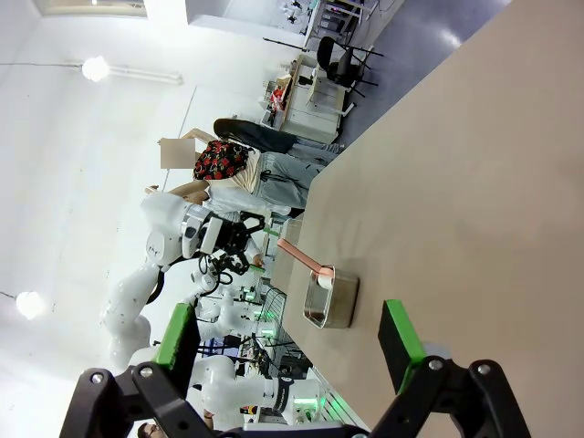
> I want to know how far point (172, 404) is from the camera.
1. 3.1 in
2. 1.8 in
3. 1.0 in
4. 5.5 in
1.
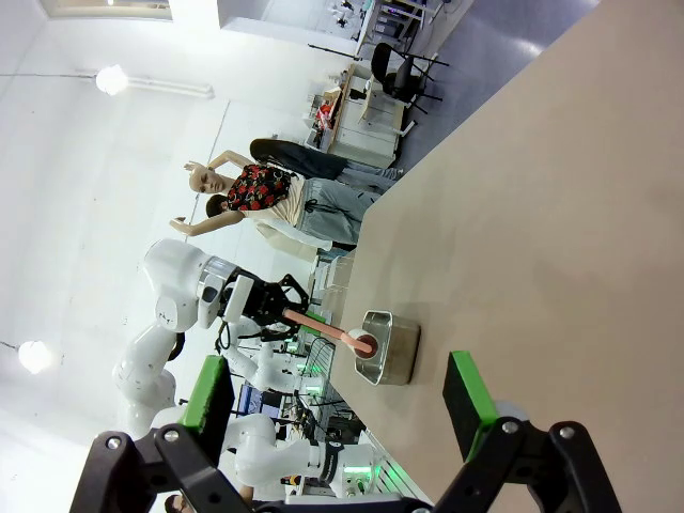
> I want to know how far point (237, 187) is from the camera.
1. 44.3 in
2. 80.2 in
2.
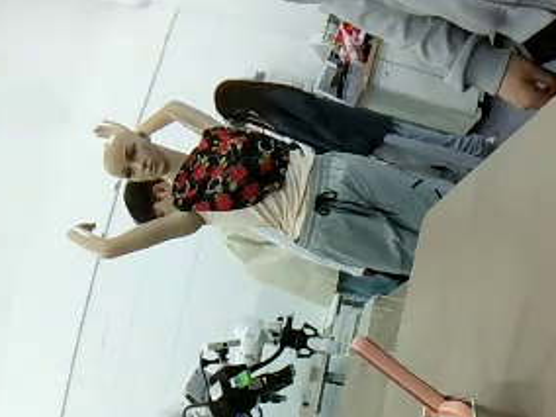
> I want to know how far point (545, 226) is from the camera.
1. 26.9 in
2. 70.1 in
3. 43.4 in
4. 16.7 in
1.
